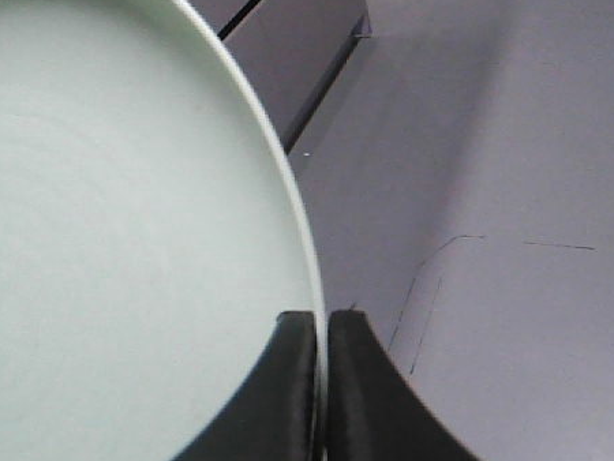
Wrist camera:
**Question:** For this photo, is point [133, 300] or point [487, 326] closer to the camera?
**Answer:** point [133, 300]

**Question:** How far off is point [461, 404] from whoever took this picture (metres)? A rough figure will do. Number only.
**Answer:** 1.3

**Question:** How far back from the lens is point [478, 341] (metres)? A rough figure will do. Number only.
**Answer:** 1.4

